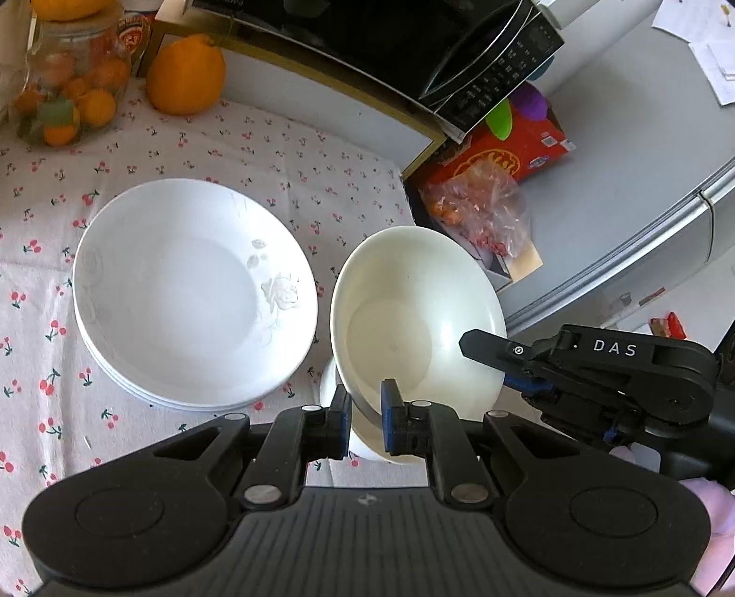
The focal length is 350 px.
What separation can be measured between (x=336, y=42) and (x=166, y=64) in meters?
0.196

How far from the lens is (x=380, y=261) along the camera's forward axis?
0.618 feet

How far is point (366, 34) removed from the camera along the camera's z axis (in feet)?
1.089

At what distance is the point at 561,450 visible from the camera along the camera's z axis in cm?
7.1

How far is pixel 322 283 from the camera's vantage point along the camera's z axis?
32.6 cm

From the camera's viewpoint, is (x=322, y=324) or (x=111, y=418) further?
(x=322, y=324)

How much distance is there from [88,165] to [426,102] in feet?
1.380

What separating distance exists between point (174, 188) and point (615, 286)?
2.836 ft

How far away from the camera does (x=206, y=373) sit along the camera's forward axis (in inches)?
8.30

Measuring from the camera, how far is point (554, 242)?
0.749 m

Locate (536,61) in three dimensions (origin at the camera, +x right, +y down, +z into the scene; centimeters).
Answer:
(24.1, -34.3, 37.6)

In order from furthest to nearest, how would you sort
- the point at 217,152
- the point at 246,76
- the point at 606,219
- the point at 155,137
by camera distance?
the point at 606,219, the point at 246,76, the point at 217,152, the point at 155,137

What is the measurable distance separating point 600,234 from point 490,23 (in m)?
0.532

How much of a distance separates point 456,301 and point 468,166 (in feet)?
1.972

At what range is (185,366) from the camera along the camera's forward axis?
0.677 feet

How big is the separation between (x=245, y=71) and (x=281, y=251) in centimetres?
29.6

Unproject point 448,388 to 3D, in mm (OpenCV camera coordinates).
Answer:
(48, 53, 199)

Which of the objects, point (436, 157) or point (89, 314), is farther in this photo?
point (436, 157)

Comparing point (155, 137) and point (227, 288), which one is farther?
point (155, 137)

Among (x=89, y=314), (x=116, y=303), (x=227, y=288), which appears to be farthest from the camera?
(x=227, y=288)

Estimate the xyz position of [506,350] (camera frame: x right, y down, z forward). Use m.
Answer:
(0.076, 0.028, 0.180)

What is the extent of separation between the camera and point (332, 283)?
334 millimetres

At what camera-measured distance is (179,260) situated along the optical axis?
23.6cm
